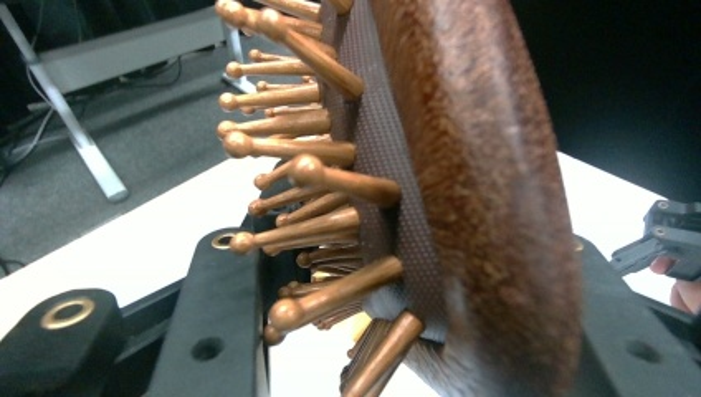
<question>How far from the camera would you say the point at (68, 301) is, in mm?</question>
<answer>approx. 62 mm</answer>
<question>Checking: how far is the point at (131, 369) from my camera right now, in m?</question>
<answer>approx. 0.063 m</answer>
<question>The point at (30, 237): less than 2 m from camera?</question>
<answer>yes</answer>
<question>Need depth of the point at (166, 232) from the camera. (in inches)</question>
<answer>approx. 15.7 in</answer>
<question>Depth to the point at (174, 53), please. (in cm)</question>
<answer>approx. 150.5 cm</answer>
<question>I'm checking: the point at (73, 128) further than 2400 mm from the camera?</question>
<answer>no</answer>
